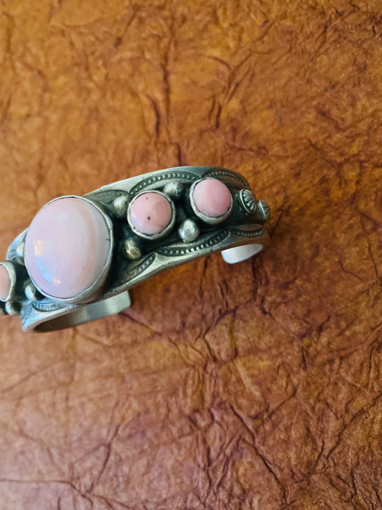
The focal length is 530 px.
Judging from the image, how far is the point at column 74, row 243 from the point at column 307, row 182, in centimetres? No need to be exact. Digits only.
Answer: 7
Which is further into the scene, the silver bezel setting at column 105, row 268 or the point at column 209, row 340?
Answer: point at column 209, row 340
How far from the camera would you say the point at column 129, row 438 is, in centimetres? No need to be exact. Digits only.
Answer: 14
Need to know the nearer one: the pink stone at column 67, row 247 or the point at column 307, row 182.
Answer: pink stone at column 67, row 247
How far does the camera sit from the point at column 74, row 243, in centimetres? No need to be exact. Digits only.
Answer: 10
